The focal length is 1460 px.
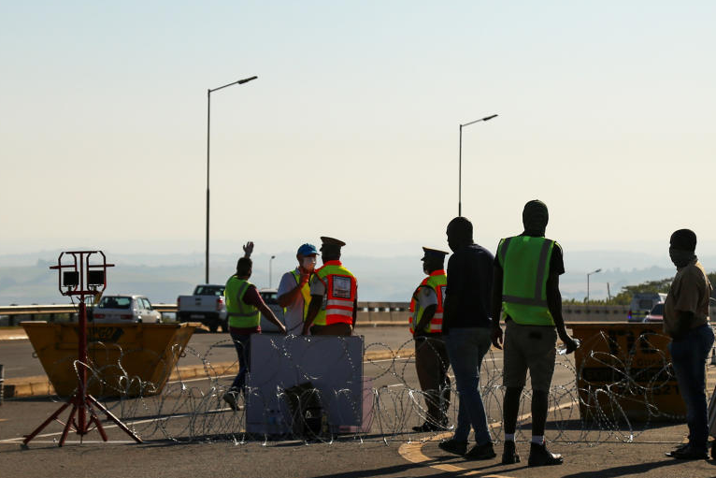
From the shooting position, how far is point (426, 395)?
46.0 ft

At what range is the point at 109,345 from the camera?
18.4 meters

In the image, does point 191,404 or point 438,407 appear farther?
point 191,404

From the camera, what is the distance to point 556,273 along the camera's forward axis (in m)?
11.0

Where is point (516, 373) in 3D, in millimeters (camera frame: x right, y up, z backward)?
(1197, -1017, -11129)

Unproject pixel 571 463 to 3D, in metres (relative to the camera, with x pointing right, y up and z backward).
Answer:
(1.58, -1.66, -10.94)

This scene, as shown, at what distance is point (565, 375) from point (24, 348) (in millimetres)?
15762

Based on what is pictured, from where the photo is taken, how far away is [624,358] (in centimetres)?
1507

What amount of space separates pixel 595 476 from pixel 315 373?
152 inches

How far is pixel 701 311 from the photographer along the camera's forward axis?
1159cm

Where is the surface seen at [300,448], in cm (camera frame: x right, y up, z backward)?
(-48, -176, -1231)

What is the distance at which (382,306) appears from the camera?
75.9 metres

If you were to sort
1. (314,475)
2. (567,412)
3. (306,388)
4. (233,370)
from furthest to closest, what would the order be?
(233,370)
(567,412)
(306,388)
(314,475)

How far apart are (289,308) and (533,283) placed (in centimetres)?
475

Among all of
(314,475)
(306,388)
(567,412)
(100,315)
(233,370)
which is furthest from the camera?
(100,315)

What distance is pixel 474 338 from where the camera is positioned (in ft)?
38.1

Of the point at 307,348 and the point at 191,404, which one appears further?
the point at 191,404

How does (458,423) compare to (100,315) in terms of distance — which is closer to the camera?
(458,423)

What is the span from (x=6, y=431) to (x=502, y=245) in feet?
18.4

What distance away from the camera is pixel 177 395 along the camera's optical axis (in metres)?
18.8

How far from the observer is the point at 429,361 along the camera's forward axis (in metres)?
14.6

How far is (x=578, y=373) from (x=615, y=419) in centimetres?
63

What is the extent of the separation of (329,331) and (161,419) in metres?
2.11
